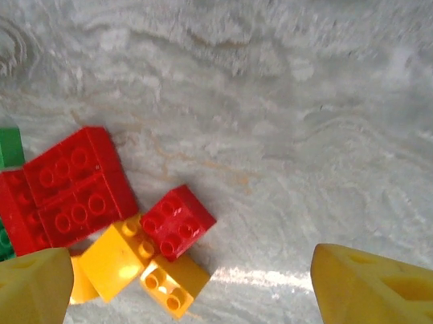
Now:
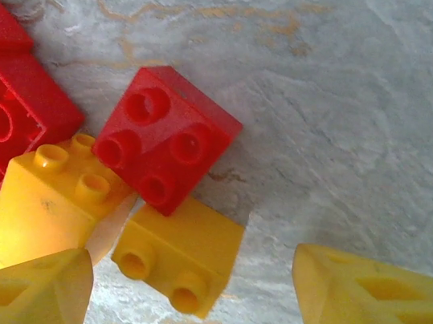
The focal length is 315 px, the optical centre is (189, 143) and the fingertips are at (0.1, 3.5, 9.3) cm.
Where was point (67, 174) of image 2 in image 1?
[135, 238]
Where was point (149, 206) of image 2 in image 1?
[163, 256]
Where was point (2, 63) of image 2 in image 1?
[109, 179]
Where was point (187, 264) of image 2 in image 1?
[177, 287]
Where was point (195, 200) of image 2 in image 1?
[187, 256]
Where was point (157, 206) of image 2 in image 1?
[167, 256]
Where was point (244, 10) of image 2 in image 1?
[224, 167]
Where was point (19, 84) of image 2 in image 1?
[114, 190]
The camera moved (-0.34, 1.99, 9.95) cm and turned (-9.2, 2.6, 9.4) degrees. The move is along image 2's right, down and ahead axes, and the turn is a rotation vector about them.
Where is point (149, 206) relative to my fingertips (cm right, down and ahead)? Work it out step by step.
Same point in image 1: (163, 256)
Lens distortion: small
Corrected for the turn = (163, 256) rotated by (9.2, -2.6, -9.4) degrees = (164, 206)
Parallax in x = 164 - 149 = 15 px
Pixels from centre = 164 - 189 = -25 px
Depth = (focal length * move right - pixels from centre * move ahead) / parallax = (315 * (-0.34) - (-25) * 9.95) / 15 = (-107.1 - (-248.75)) / 15 = 141.65 / 15 = 9.4 cm
Right of the camera = (x - centre x) * depth / focal length = (149 - 189) * 9.4 / 315 = -1.2 cm
Down from the camera = (y - centre y) * depth / focal length = (206 - 143) * 9.4 / 315 = 1.9 cm
Offset = (right, down, depth) - fingertips = (-1.2, 1.9, 9.4) - (0.1, 3.5, 9.3) = (-1.3, -1.6, 0.1) cm
Would the fingertips close on that exact spot? maybe
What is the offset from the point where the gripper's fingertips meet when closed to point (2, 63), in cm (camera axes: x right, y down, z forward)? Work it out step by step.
Same point in image 1: (109, 179)
Lens distortion: small
Corrected for the turn = (109, 179) rotated by (9.2, -2.6, -9.4) degrees = (97, 142)
Parallax in x = 97 - 2 = 95 px
Pixels from centre = 97 - 189 = -92 px
Depth = (focal length * move right - pixels from centre * move ahead) / parallax = (315 * (-0.34) - (-92) * 9.95) / 95 = (-107.1 - (-915.4)) / 95 = 808.3 / 95 = 8.5 cm
Right of the camera = (x - centre x) * depth / focal length = (2 - 189) * 8.5 / 315 = -5.0 cm
Down from the camera = (y - centre y) * depth / focal length = (63 - 143) * 8.5 / 315 = -2.2 cm
Offset = (right, down, depth) - fingertips = (-5.0, -2.2, 8.5) - (0.1, 3.5, 9.3) = (-5.1, -5.7, -0.8) cm
Would the fingertips close on that exact spot? no
